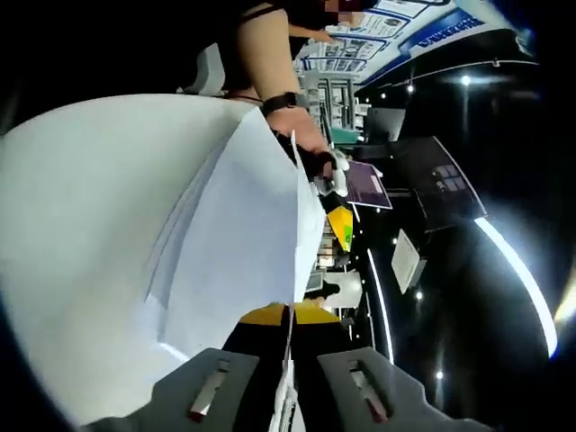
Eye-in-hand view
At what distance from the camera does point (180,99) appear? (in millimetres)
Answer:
88 millimetres
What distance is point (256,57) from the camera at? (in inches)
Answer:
7.7 inches
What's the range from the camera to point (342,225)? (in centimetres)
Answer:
19.7 centimetres
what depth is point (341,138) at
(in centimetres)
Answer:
139.4 centimetres
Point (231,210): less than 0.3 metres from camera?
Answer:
yes
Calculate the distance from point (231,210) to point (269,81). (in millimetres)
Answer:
200 millimetres
